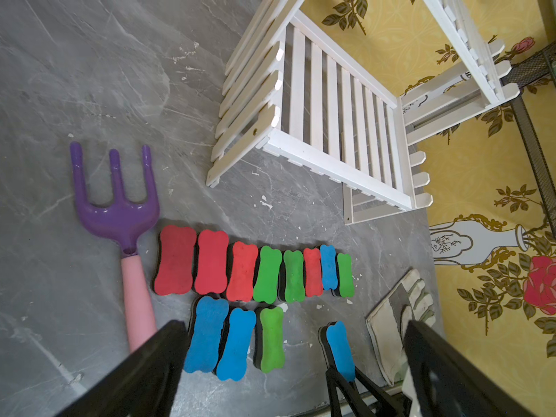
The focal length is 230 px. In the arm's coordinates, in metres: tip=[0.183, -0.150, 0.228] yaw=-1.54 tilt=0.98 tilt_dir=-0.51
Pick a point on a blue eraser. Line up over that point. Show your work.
Blue eraser: pixel (201, 359)
Going straight down, the gripper lands at: (170, 303)
Offset right in the picture ≈ 0.035 m
Offset up in the picture ≈ -0.055 m
Picture right, in the arm's axes = (cos(yaw), sin(yaw)) = (cos(-1.54), sin(-1.54)) = (0.031, -1.000)
Picture up, in the arm's axes = (-sin(yaw), cos(yaw)) = (1.000, 0.031)
Move = offset right * picture right + offset up * picture up = 0.035 * (0.031, -1.000) + (-0.055) * (1.000, 0.031) = (-0.054, -0.037) m
Target = tip + move = (0.183, -0.150) + (-0.054, -0.037) = (0.129, -0.187) m
Length of the move = sqrt((-0.054)^2 + (-0.037)^2) = 0.065 m
Lined up already (within 0.02 m)? 0.065 >= 0.02, so no
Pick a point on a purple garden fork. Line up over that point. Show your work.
Purple garden fork: pixel (118, 222)
Going straight down, the gripper lands at: (170, 303)
Offset right in the picture ≈ -0.066 m
Offset up in the picture ≈ 0.078 m
Picture right, in the arm's axes = (cos(yaw), sin(yaw)) = (cos(-1.54), sin(-1.54)) = (0.031, -1.000)
Picture up, in the arm's axes = (-sin(yaw), cos(yaw)) = (1.000, 0.031)
Move = offset right * picture right + offset up * picture up = -0.066 * (0.031, -1.000) + 0.078 * (1.000, 0.031) = (0.076, 0.068) m
Target = tip + move = (0.183, -0.150) + (0.076, 0.068) = (0.259, -0.082) m
Length of the move = sqrt(0.076^2 + 0.068^2) = 0.102 m
Lined up already (within 0.02 m)? 0.102 >= 0.02, so no
